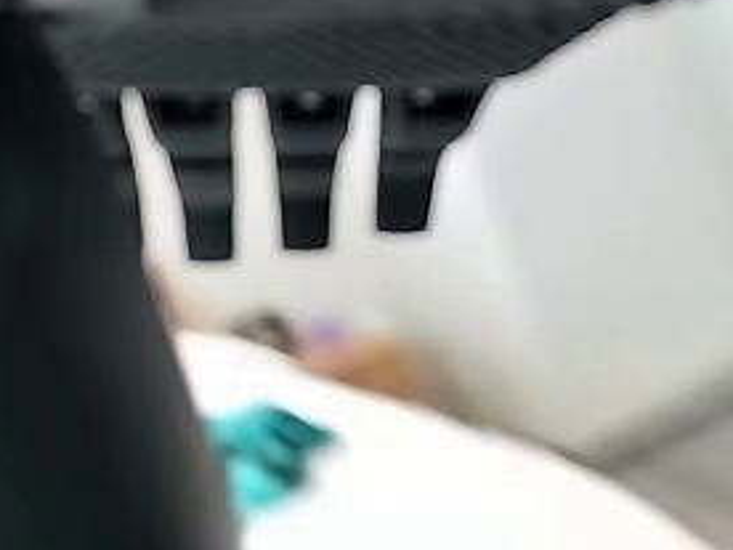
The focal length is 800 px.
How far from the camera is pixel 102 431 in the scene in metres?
0.061

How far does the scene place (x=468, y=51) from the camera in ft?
0.253

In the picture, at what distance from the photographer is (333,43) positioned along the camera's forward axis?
71 millimetres

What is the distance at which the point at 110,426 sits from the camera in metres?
0.061

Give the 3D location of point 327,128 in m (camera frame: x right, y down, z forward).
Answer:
(-0.007, -0.025, 0.135)

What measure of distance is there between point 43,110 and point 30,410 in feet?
0.071

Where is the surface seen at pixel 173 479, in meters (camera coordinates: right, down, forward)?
(-0.017, 0.018, 0.068)

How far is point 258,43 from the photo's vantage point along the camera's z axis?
70 mm

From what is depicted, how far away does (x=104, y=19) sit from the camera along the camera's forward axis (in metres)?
0.060

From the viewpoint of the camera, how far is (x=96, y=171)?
0.199 ft

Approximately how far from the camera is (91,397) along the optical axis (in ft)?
0.196

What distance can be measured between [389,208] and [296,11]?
9.6cm

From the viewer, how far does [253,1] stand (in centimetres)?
5.9

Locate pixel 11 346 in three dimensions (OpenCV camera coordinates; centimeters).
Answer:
(-2.5, 0.5, 5.4)
